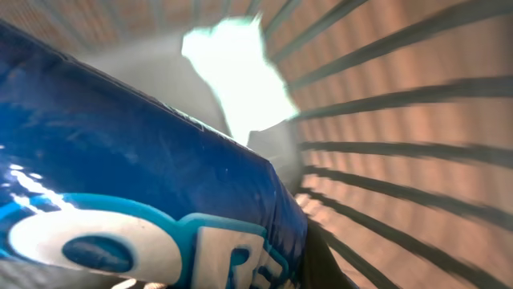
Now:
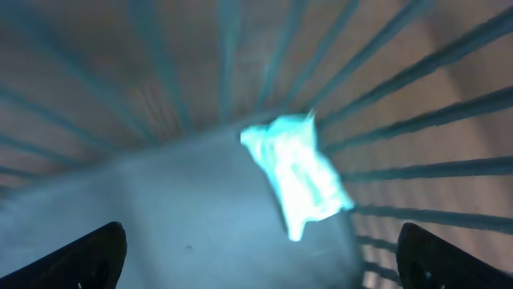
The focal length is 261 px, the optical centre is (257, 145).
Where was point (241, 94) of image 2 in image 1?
out of view
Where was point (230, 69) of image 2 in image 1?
out of view
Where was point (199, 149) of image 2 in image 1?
[143, 55]
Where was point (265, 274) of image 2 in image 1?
hidden
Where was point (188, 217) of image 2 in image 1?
hidden
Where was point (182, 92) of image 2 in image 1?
out of view
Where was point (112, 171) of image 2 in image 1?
hidden
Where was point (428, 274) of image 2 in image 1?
on the gripper
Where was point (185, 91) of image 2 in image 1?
out of view
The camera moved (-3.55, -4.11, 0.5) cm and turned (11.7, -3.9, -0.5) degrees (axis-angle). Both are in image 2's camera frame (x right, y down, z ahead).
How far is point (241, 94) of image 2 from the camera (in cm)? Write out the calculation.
Same point in image 1: out of view, so can't triangulate
Depth by eye ≈ 21.8 cm
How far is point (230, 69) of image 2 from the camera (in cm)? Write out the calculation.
Same point in image 1: out of view, so can't triangulate
Depth by eye ≈ 17.2 cm
